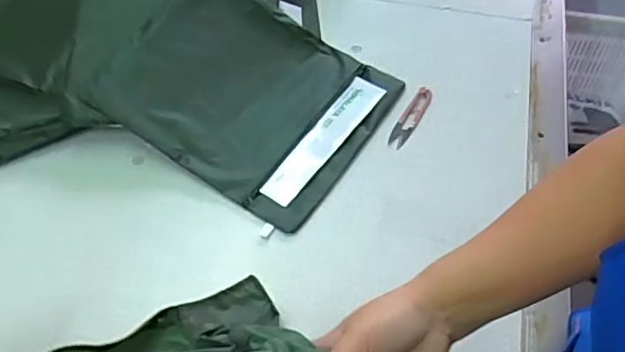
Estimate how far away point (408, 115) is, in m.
0.748
